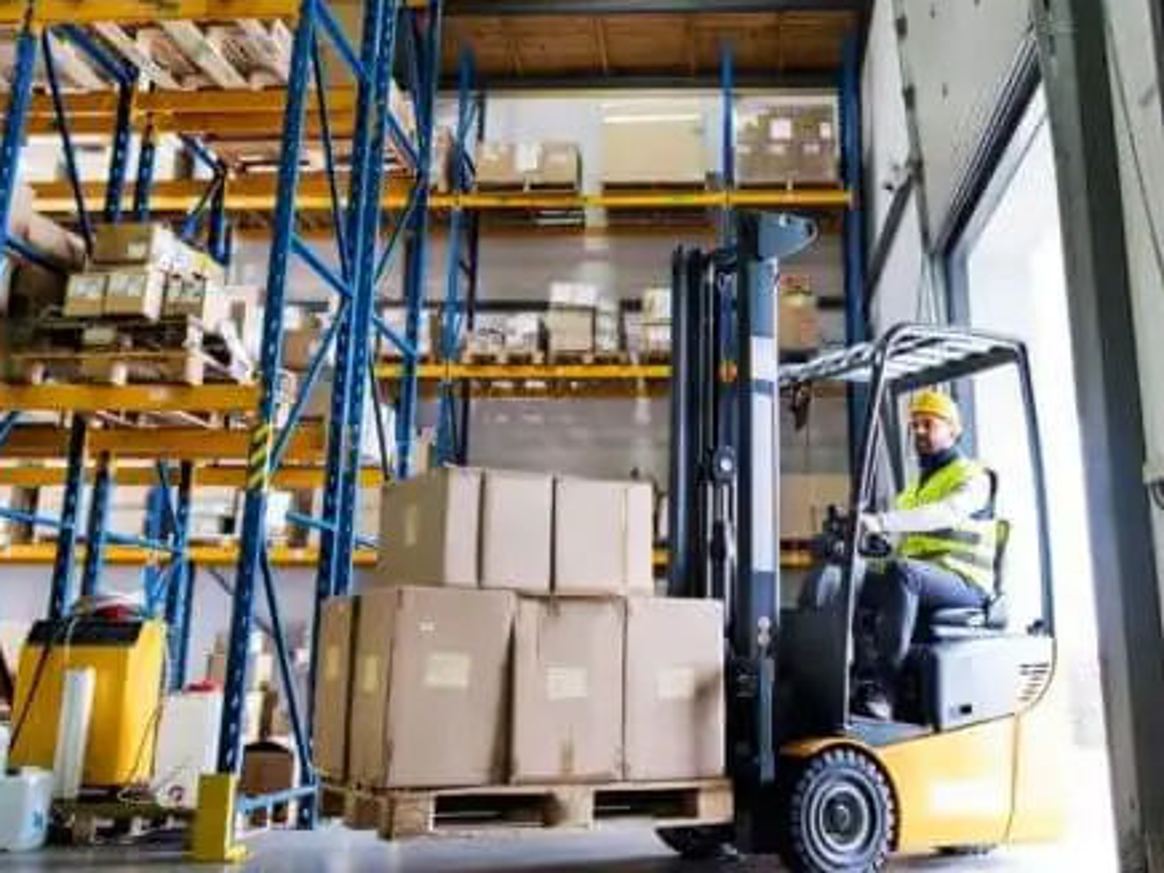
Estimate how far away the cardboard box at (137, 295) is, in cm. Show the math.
Edge pixels: (104, 292), (163, 292)
Physical size ≈ 32.4 cm
Size in pixels = 163 − 104 = 59 px
Focal length ≈ 1170 px
Distance from the camera = focal length × physical size / size in pixels = 1170 × 32.4 / 59 = 642.5 cm
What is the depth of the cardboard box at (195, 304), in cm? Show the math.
Edge pixels: (162, 302), (230, 302)
Physical size ≈ 38.0 cm
Size in pixels = 230 − 162 = 68 px
Distance from the camera = focal length × physical size / size in pixels = 1170 × 38.0 / 68 = 653.8 cm
